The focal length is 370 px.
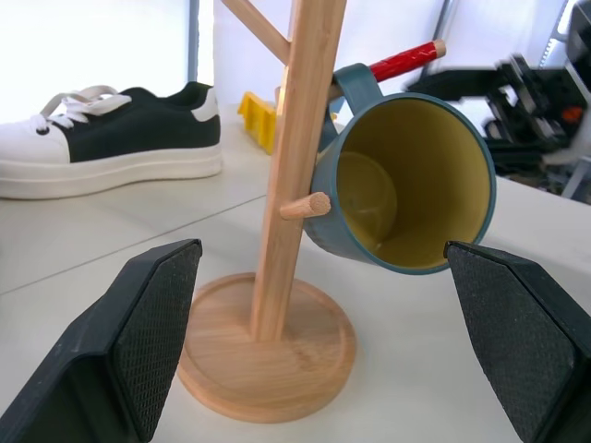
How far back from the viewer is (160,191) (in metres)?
0.426

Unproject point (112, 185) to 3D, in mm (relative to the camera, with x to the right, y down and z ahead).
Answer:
(-201, -41, 399)

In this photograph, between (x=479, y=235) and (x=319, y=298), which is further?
(x=319, y=298)

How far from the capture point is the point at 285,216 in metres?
0.190

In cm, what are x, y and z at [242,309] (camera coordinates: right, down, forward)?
(-3.8, 6.2, 26.3)

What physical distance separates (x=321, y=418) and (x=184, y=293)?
6.27 inches

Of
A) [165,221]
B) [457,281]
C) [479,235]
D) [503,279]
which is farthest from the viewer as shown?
[165,221]

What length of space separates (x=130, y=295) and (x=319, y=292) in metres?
0.233

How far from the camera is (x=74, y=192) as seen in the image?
1.230ft

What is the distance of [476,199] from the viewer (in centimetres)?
17.2

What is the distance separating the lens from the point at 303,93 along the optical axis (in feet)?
0.555

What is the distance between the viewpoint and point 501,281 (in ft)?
0.251

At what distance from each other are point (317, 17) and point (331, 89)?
0.033 meters

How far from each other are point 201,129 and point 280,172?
0.294 meters

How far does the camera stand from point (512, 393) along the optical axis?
72 mm

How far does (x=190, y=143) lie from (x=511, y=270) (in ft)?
1.379

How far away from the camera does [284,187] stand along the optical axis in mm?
191

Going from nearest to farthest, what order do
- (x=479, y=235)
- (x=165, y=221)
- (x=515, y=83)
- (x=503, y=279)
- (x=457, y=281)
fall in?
1. (x=503, y=279)
2. (x=457, y=281)
3. (x=479, y=235)
4. (x=515, y=83)
5. (x=165, y=221)

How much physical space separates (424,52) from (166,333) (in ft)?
0.548

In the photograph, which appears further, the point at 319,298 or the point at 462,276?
the point at 319,298

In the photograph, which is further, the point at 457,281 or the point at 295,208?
the point at 295,208

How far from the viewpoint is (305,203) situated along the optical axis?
0.157 metres

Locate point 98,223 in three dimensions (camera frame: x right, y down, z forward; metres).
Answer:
(-0.191, 0.001, 0.352)
